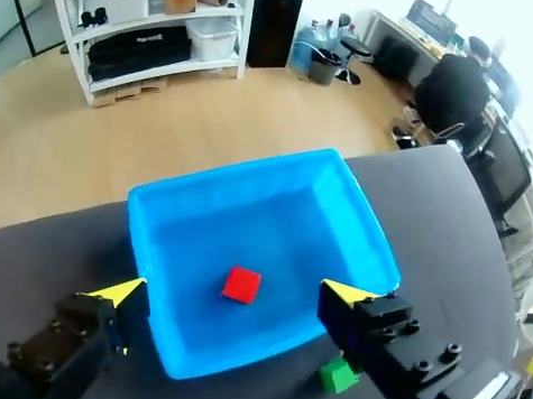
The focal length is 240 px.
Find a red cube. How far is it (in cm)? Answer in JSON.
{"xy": [242, 285], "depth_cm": 20.6}
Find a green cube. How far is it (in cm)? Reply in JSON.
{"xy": [338, 376], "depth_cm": 16.7}
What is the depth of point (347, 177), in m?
0.235
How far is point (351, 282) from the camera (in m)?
0.241
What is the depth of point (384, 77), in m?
1.974
